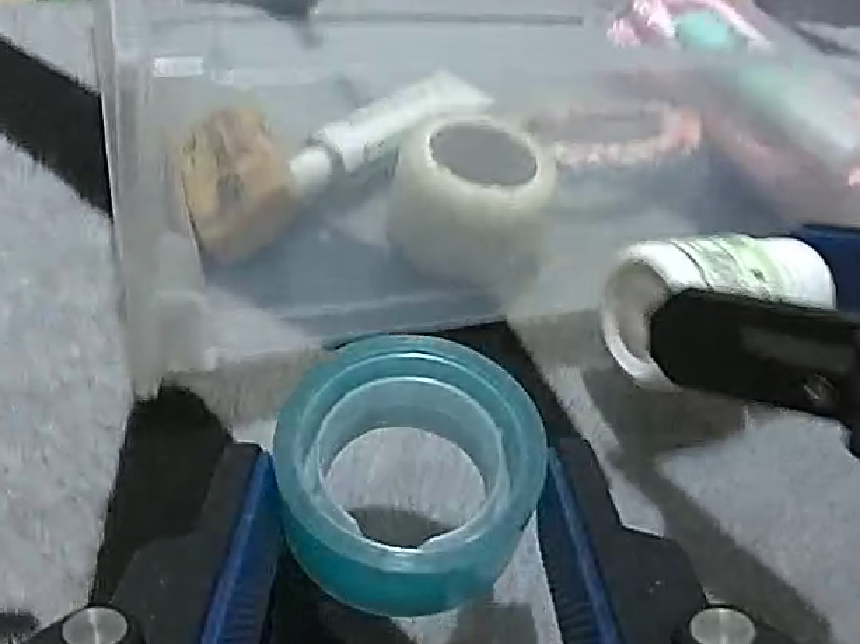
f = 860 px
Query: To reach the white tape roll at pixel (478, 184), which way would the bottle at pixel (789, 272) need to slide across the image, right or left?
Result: Left.
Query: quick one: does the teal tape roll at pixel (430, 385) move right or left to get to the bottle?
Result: Right.
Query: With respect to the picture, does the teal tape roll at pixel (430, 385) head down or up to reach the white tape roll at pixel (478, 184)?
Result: Up.
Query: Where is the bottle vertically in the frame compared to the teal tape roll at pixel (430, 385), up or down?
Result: Up.
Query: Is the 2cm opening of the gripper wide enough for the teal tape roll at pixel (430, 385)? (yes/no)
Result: No.
